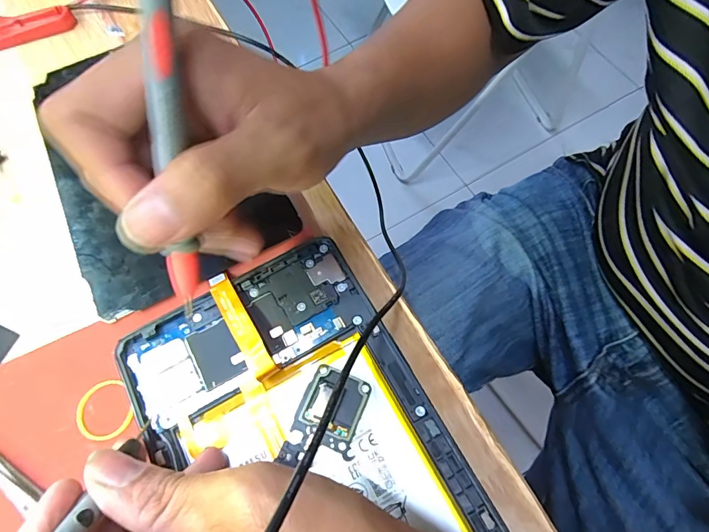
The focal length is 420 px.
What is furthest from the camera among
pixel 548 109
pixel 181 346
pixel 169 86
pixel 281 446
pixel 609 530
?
pixel 548 109

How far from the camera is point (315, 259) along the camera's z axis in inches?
8.84

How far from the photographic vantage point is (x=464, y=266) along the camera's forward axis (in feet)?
1.183

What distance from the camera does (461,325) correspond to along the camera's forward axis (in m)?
0.349

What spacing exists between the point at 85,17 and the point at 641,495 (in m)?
0.569

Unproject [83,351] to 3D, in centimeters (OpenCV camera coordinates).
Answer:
(-13.9, 4.4, 21.4)

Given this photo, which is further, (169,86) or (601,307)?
(601,307)

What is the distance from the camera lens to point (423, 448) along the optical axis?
0.190 m

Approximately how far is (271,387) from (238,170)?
11.2 centimetres

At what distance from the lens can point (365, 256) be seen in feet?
0.784

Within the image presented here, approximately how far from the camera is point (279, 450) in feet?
0.617

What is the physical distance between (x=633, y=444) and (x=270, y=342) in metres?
0.306

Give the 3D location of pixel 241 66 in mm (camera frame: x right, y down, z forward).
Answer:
(-40, -70, 146)

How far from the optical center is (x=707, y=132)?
226 millimetres

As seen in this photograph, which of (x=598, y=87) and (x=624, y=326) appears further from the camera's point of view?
(x=598, y=87)

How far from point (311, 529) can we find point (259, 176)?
0.112 meters

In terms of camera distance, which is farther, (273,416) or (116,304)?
(116,304)

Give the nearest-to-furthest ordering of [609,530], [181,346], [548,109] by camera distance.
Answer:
[181,346], [609,530], [548,109]

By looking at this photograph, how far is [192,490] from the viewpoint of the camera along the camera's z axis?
0.138 metres

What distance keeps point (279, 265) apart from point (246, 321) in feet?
0.116

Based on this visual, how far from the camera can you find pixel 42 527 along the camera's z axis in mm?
130

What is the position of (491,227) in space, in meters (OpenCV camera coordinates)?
(0.122, -0.034, 0.370)

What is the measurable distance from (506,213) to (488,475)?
0.262 m
